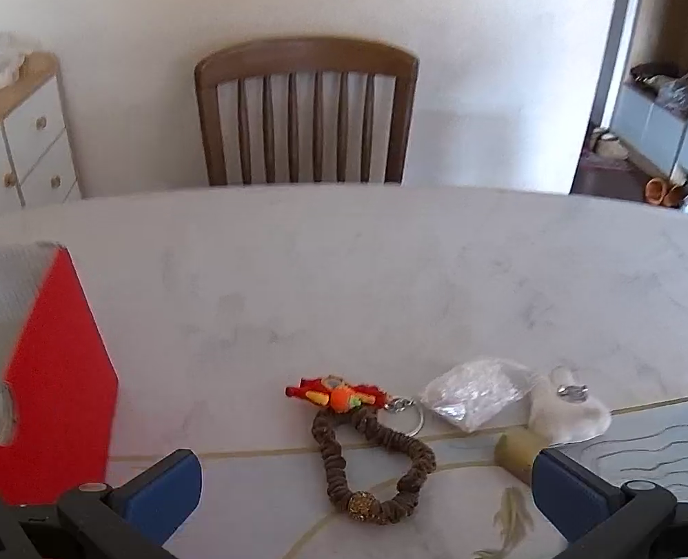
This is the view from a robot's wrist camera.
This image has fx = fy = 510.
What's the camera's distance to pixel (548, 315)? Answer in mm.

372 mm

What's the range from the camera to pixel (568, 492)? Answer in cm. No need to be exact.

10 cm

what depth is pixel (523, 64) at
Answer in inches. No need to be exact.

44 in

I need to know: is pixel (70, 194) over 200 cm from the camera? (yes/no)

No

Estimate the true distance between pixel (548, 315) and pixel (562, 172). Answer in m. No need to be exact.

1.10 m

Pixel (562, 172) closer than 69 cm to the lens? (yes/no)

No

